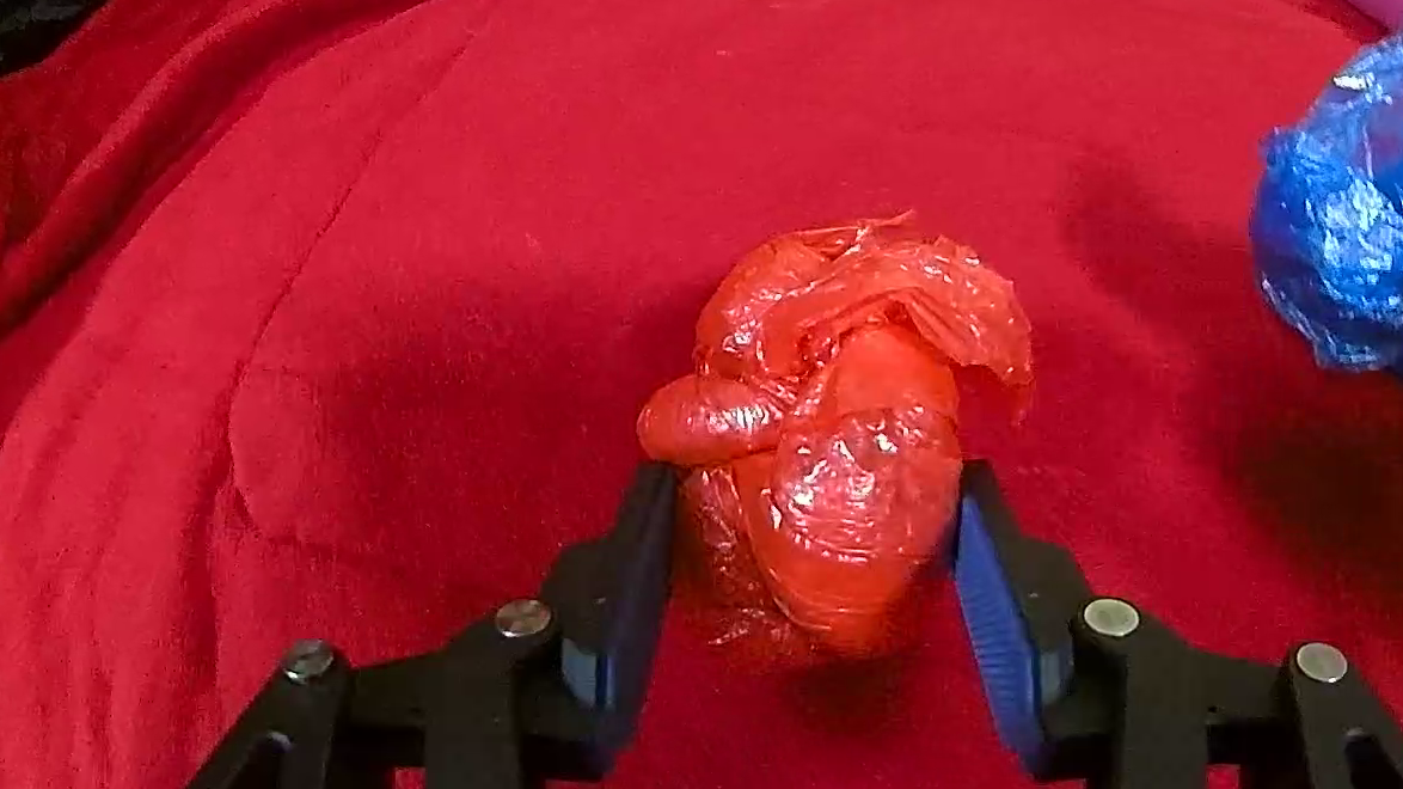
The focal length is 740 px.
(1) In this image, is the red plastic bag at (810,429) narrower than 3.7 inches? Yes or no?
Solution: yes
(2) The red plastic bag at (810,429) vs the red blanket at (259,320), which is nearer the lens?
Solution: red plastic bag
(3) real length of the red plastic bag at (810,429) (inches)? Digits only.
Solution: 2.8
(4) Distance of the red blanket at (259,320) relative to the red plastic bag at (810,429) (inches)? Digits only.
Solution: 7.6
